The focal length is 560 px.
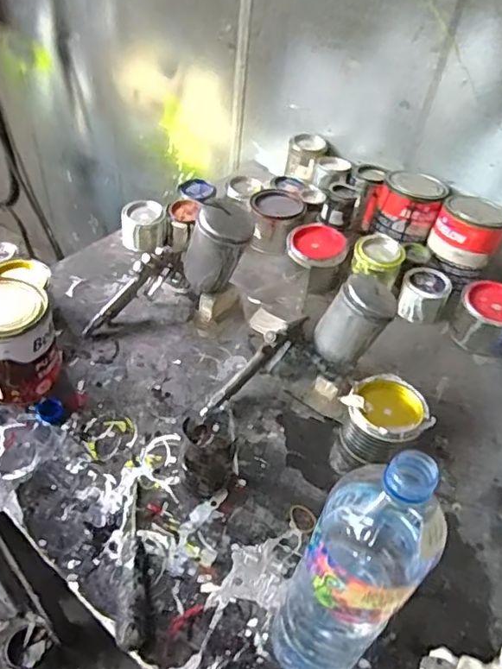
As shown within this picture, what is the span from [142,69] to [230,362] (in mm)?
845

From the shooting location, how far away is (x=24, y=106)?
1709 millimetres

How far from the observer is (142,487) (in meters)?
0.669

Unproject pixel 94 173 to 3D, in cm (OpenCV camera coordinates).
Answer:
(-47.2, -48.2, 170.4)

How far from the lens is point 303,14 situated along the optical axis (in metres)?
1.019

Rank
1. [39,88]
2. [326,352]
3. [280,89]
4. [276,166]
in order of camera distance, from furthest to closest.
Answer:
[39,88]
[276,166]
[280,89]
[326,352]

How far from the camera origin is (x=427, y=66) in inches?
37.04

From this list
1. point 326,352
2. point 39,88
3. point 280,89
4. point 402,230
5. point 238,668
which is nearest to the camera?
point 238,668

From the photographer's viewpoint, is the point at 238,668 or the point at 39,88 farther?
the point at 39,88

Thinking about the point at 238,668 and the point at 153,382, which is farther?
the point at 153,382

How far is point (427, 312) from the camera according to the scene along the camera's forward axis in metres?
0.918

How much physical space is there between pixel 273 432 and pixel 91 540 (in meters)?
0.275

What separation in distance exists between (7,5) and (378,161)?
113.3 centimetres

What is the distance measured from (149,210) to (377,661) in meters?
0.753

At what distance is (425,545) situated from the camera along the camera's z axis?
0.369 meters

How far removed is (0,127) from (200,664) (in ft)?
6.344

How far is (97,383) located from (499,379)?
59.4 centimetres

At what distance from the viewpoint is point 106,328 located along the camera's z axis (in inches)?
33.31

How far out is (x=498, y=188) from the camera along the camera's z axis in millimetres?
967

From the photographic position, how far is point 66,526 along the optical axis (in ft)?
2.028

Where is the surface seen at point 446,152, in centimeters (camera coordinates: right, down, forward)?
(33.1, -30.8, 99.2)

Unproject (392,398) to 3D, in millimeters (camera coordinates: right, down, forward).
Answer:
(182, 83, 728)

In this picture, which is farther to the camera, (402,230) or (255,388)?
(402,230)
